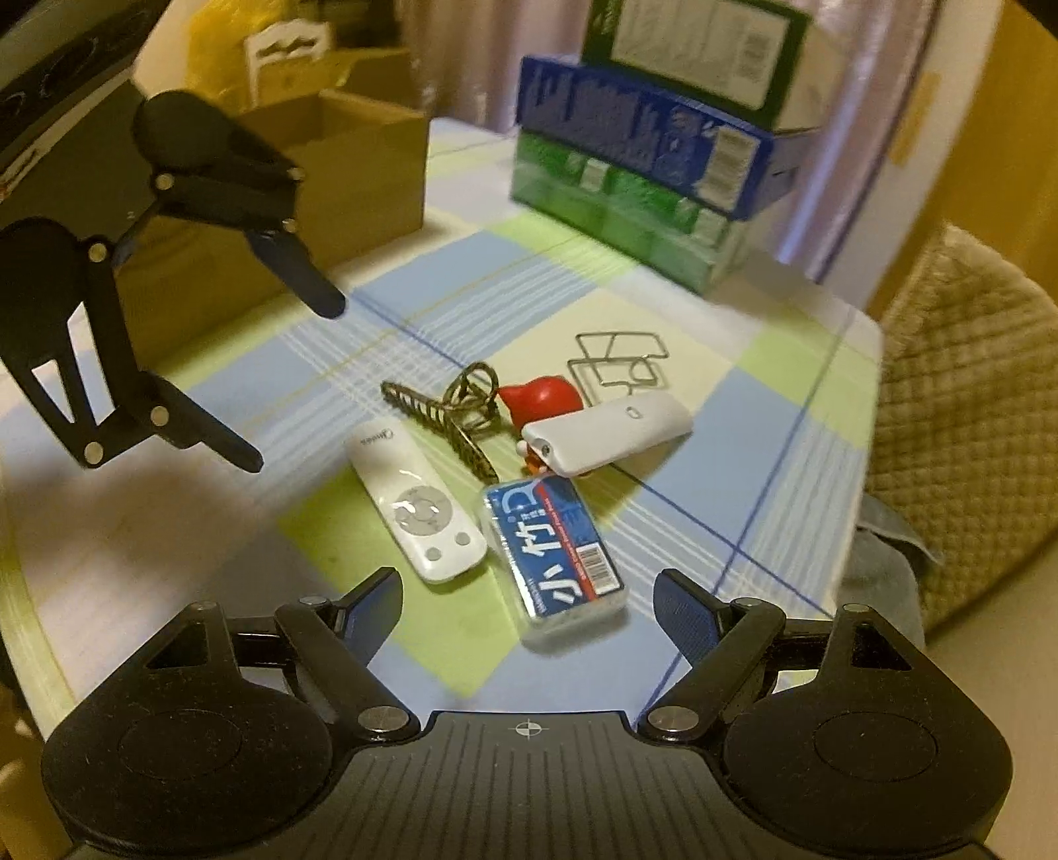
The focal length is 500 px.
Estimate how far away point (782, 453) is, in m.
0.35
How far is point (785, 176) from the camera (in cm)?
40.2
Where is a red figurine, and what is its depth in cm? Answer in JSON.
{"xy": [539, 397], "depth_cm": 29.7}
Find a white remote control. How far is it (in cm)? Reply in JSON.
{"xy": [416, 493], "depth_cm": 27.1}
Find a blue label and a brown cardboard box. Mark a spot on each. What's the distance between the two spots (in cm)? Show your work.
Blue label: pixel (559, 556), depth ≈ 24.1 cm
Brown cardboard box: pixel (370, 165), depth ≈ 37.1 cm
Gap in the image plane ≈ 34.5 cm
Depth gap = 37.1 - 24.1 = 13.0 cm
Total distance = √(gap in the image plane² + depth gap²) = √(34.5² + 13.0²) = 36.9 cm
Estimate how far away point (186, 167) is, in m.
0.13
